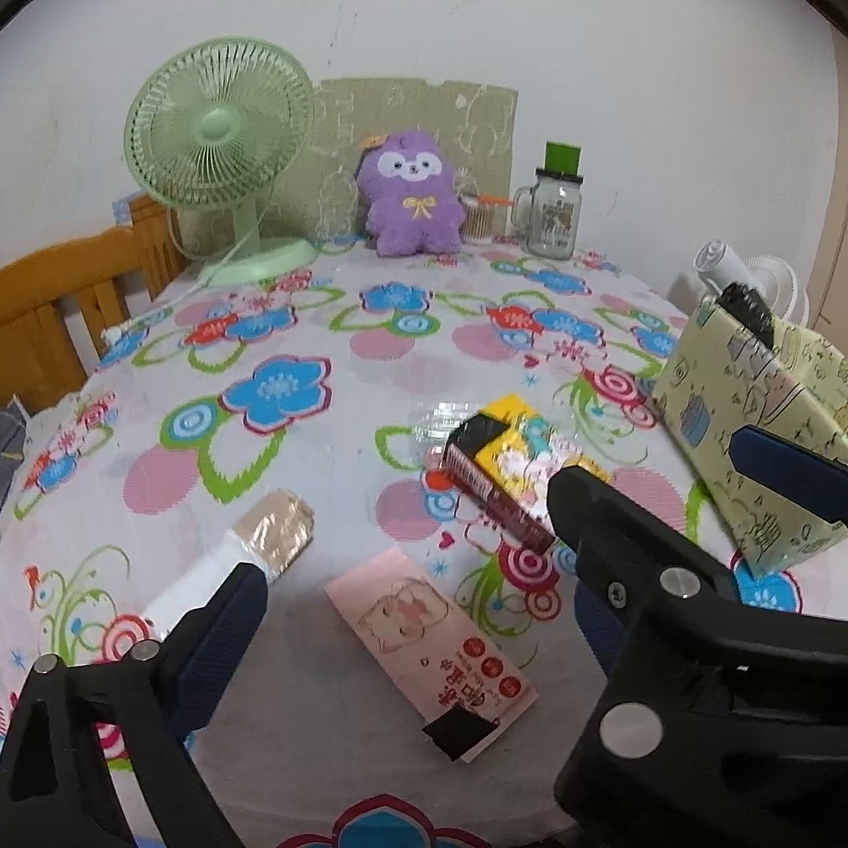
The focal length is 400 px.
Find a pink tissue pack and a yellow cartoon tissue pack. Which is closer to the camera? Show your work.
Pink tissue pack: at (419, 637), depth ≈ 14.4 cm
Yellow cartoon tissue pack: at (503, 454), depth ≈ 18.9 cm
Compare the depths: 14.4 < 18.9
Closer to the camera: pink tissue pack
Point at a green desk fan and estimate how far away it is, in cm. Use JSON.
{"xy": [216, 157], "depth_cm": 29.2}
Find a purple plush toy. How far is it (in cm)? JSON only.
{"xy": [405, 178], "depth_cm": 44.9}
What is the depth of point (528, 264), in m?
0.501
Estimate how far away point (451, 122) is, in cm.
47.3
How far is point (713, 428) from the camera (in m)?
0.197
